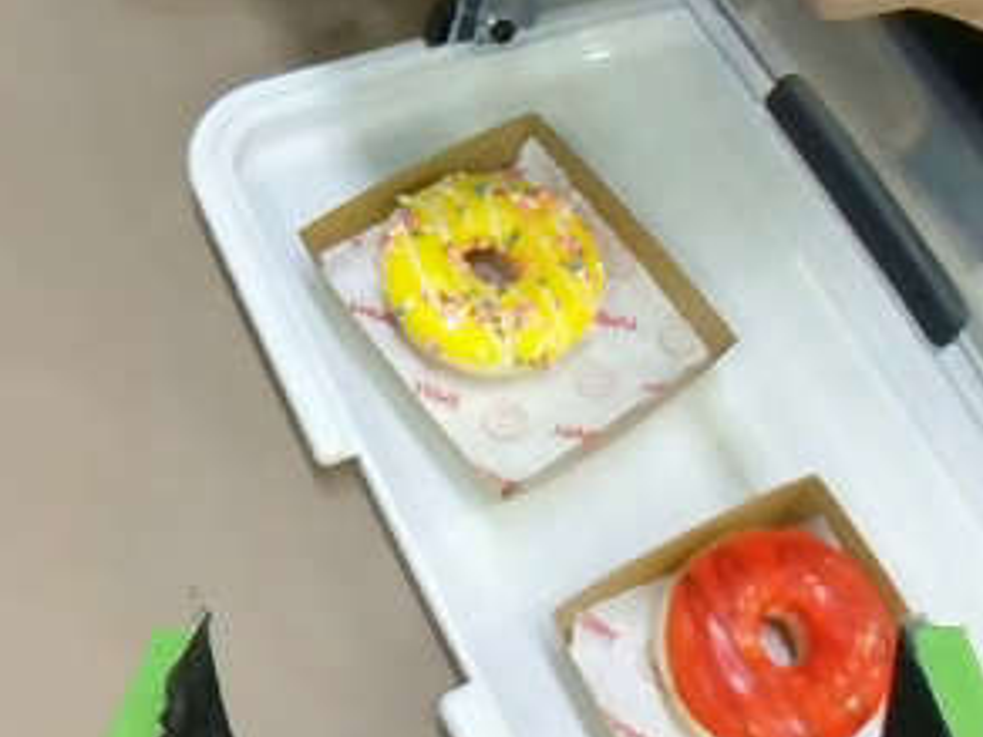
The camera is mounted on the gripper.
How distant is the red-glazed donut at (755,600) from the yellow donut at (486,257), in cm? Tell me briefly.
Somewhere around 17.9 cm.
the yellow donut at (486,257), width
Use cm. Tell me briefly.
Just about 9.6 cm.
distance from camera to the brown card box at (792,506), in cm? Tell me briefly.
Its depth is about 48.1 cm.
